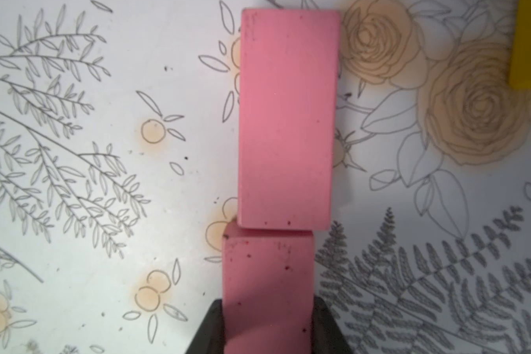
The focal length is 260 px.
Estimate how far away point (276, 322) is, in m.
0.08
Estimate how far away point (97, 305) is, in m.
0.10
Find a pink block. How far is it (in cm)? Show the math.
Pixel: (268, 284)
Endpoints: (223, 310), (312, 310)
Size in the image = 312 - 223 = 89 px
True size ≈ 2.8 cm
Distance = focal length × true size / size in the image = 260 × 2.8 / 89 = 8.2 cm
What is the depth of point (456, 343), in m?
0.10
